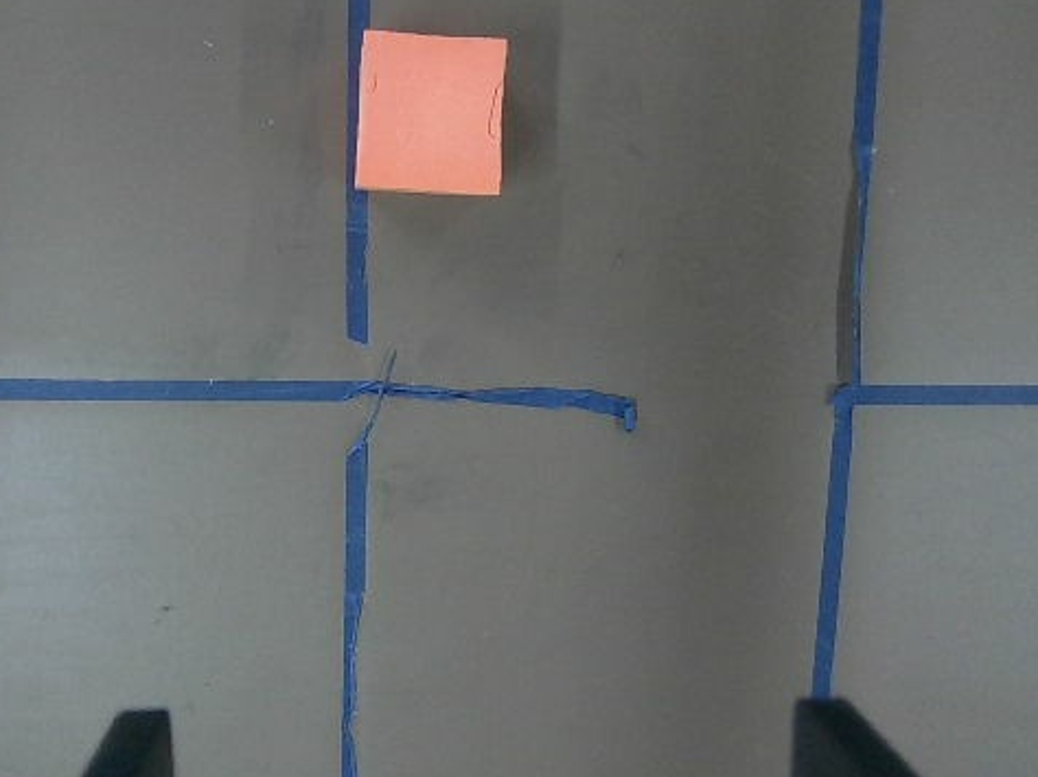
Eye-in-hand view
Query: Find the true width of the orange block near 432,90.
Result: Close to 5.8 centimeters.
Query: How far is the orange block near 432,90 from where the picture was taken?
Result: It's roughly 42.1 centimeters from the lens.
